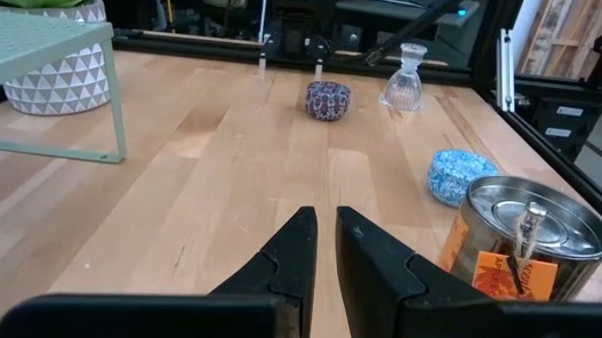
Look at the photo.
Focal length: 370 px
- Camera distance of point 233,131? Reply in plain English.
- Point 233,131 sits about 47.1 cm away.
- So how far away from us is point 571,31 in this picture? Reply in plain English.
- It's about 342.1 cm away.
- Need to know how much deeper point 456,37 is than point 327,280. Reply in plain English.
- About 68.8 cm.
- In this picture, how far from the camera is point 436,190? Reply in plain English.
- Roughly 38.0 cm.
- How far are point 327,280 and point 233,131 from each other? Reply in plain English.
- They're about 25.3 cm apart.
- Which is farther out, point 518,135 or point 562,67? Reply in plain English.
- Point 562,67 is more distant.
